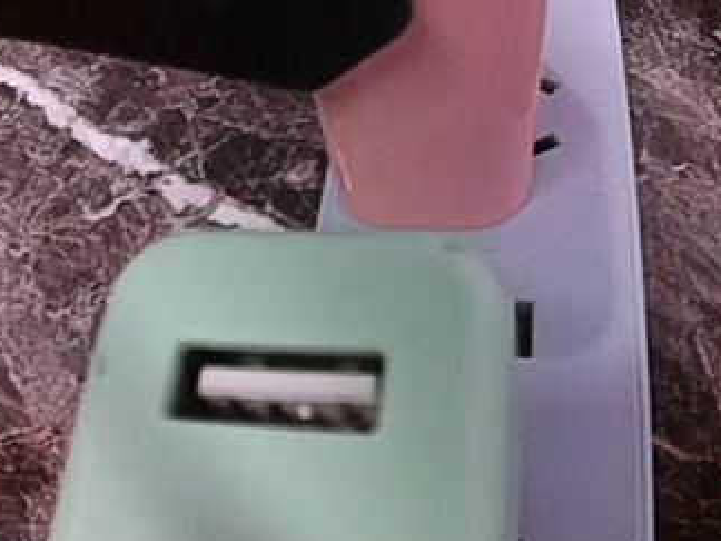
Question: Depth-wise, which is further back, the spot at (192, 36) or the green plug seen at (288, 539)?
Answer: the spot at (192, 36)

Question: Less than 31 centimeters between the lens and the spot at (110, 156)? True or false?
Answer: true

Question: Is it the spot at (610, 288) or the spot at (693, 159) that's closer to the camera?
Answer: the spot at (610, 288)

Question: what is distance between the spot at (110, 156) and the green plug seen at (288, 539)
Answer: 12.9 centimeters

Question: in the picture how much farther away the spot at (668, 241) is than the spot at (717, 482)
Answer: 2.2 centimeters

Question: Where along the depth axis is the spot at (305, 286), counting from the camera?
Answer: 4.3 centimeters

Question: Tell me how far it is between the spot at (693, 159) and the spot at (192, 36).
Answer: 10.7 centimeters

